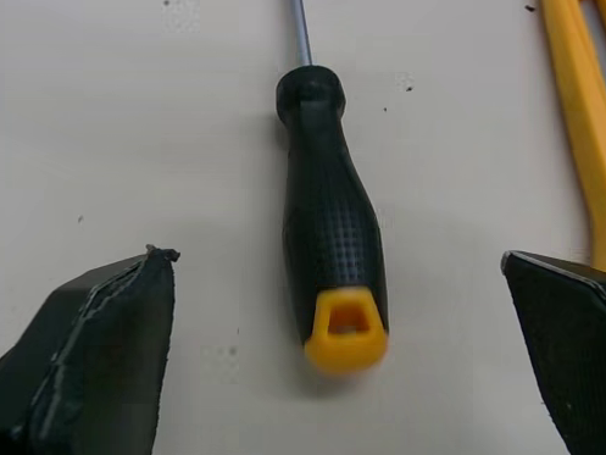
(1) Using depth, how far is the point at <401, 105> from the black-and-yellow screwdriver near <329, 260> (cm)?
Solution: 6.2 centimetres
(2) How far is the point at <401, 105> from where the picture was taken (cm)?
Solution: 15.0 centimetres
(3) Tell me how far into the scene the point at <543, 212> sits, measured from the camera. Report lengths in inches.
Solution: 5.3 inches
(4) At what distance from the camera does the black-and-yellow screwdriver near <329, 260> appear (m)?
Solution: 0.115 metres
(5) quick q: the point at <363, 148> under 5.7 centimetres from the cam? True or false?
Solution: false
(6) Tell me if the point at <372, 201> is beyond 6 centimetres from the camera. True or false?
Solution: true
